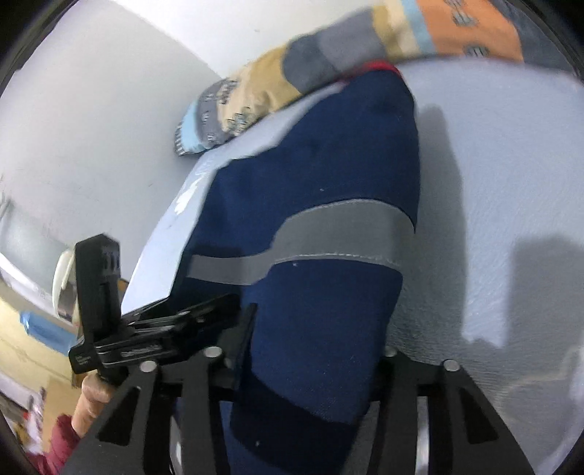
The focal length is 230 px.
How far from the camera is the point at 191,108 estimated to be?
60.8 centimetres

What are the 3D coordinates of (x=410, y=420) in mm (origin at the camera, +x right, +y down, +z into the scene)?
(31, 47, 42)

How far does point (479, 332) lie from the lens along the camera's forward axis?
0.284 feet

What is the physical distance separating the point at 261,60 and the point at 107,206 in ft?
2.228

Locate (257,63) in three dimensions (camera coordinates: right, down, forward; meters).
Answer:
(-0.094, -0.455, 0.403)

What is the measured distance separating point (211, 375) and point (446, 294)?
0.417ft

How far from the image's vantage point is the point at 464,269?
4.25 inches

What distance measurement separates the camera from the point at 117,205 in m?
0.601

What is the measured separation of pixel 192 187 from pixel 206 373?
25.69 inches

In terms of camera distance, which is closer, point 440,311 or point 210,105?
point 440,311

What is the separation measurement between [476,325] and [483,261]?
0.039 meters

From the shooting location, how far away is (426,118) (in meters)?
0.184

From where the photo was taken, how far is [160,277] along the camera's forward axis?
42.8 centimetres

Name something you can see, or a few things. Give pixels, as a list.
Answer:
- pale wall (91, 128)
- patchwork quilt (328, 47)

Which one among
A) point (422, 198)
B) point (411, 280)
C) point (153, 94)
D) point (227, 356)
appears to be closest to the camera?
point (227, 356)

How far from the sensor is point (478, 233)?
0.110m

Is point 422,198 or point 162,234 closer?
point 422,198

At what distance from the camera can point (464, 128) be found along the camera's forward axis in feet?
0.484
